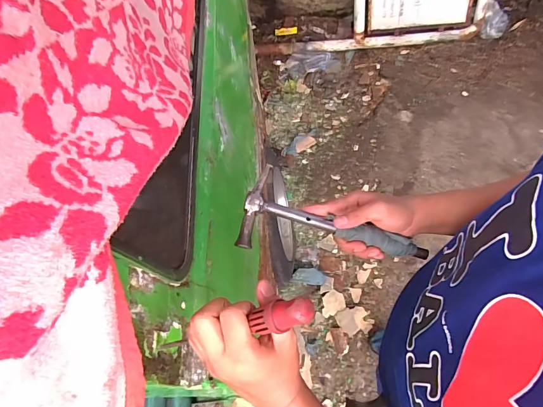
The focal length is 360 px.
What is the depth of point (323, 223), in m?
0.43
